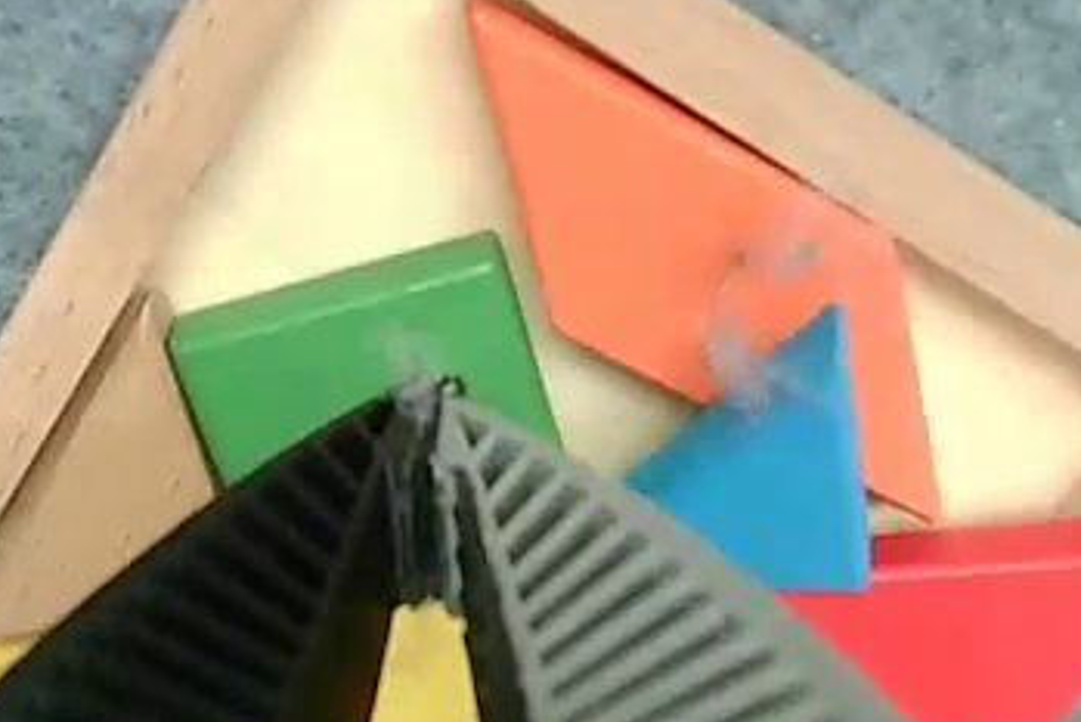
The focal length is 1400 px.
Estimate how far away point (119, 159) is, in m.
0.14
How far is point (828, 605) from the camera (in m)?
0.15
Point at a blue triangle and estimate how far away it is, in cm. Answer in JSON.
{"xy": [775, 466], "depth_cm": 13.6}
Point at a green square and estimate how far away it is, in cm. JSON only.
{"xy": [314, 348], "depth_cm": 14.2}
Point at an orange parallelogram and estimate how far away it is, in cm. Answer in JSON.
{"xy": [679, 215], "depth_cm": 13.9}
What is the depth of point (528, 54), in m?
0.13
